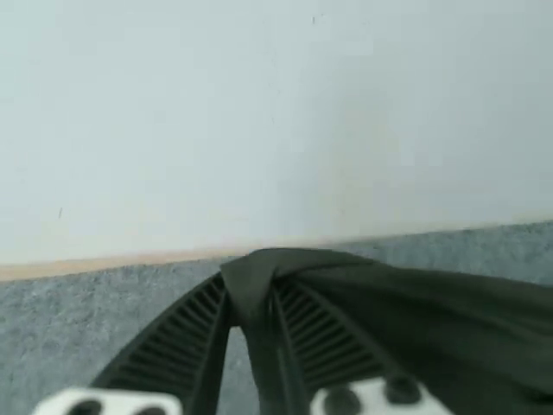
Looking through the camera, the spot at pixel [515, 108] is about 259 mm away.
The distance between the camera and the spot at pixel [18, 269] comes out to 329 mm.
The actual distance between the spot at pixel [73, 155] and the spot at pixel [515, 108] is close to 293 mm.
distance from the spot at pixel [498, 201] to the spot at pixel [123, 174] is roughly 293 mm
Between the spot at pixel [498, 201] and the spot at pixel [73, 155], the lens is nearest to the spot at pixel [73, 155].
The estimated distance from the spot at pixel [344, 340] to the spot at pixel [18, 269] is 331 mm.
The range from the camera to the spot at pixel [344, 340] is 95 mm.
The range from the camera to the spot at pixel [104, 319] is 303 mm.
